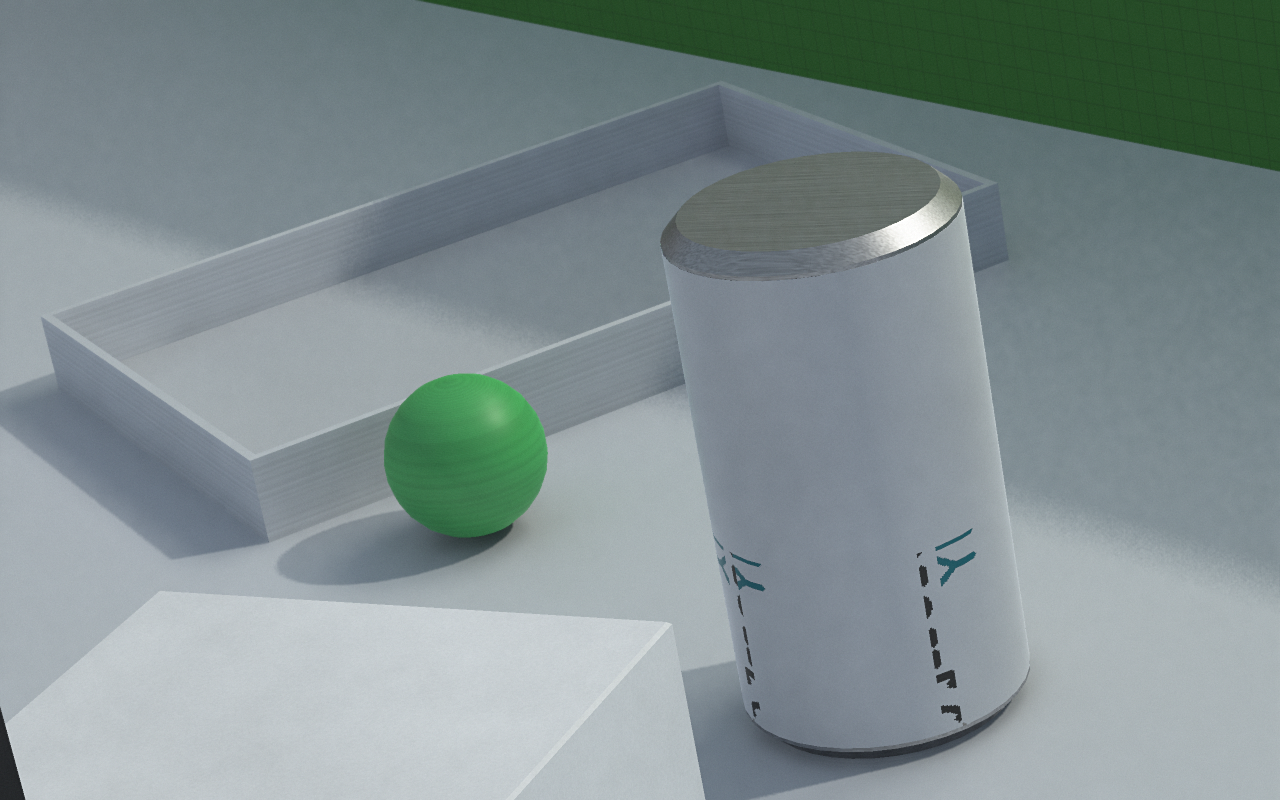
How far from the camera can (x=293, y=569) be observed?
95.3cm

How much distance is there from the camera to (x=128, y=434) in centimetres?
105.5

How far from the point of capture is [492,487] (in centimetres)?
92.9

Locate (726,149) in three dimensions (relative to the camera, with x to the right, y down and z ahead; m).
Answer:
(0.028, -0.082, 1.193)

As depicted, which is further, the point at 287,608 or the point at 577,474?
the point at 577,474

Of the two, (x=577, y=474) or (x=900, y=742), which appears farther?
(x=577, y=474)

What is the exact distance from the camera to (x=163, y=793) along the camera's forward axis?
2.253 feet

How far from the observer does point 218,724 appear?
71.0cm

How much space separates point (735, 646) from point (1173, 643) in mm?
101

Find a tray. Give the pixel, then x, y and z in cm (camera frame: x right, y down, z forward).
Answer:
(433, 306), at (-6.3, -2.8, 110.6)

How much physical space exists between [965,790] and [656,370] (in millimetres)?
258

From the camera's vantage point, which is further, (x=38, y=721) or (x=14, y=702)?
(x=14, y=702)

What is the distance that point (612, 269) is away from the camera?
3.637 ft

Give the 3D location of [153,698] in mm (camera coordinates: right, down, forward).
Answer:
(-97, 60, 725)

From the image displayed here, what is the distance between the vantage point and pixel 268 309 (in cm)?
112.8

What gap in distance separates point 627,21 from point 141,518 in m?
0.536

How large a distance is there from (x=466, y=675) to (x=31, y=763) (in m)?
0.086

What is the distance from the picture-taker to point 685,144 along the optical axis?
3.897ft
